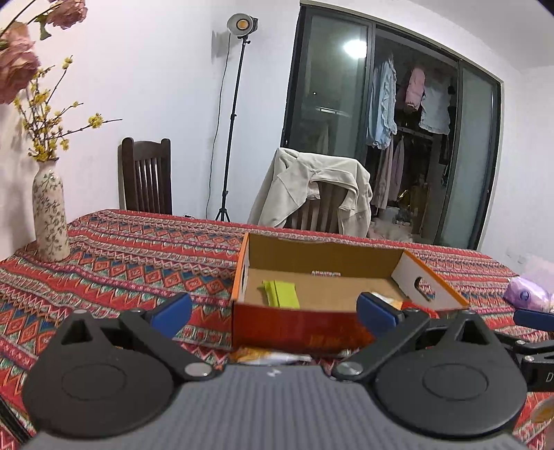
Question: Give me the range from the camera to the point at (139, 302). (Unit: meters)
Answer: 0.320 m.

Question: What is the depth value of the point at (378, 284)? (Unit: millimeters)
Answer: 473 mm.

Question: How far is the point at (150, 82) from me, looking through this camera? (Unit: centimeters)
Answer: 82.8 cm.

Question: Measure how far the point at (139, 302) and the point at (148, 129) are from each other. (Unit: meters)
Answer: 0.849 m.

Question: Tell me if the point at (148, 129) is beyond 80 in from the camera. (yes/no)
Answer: No.

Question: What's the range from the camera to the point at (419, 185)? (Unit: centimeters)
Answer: 354.3 cm.

